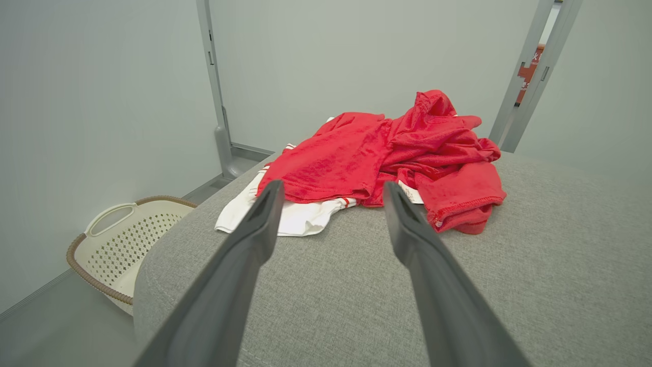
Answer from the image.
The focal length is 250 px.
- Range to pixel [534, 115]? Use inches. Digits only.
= 26.0
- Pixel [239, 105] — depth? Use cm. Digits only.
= 100.9
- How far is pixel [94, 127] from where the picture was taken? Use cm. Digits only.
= 49.1
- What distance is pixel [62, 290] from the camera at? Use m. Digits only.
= 0.543
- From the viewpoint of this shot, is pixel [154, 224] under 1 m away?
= yes
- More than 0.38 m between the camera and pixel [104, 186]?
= yes
